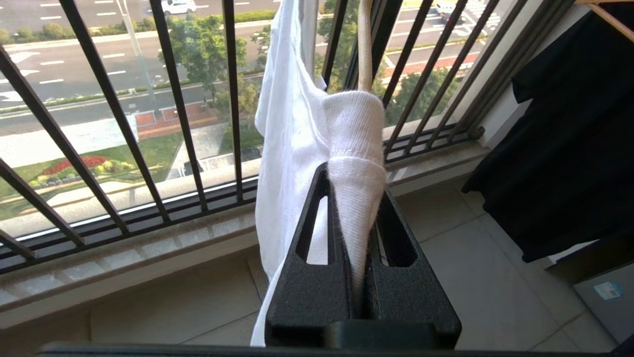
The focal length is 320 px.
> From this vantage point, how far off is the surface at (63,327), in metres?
1.063 metres
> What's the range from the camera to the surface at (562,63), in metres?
0.731 metres
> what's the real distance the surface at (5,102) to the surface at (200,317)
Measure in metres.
0.858 metres
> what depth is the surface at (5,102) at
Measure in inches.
27.4 inches
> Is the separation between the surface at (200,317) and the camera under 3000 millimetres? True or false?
true
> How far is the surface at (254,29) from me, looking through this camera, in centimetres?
78.3 centimetres
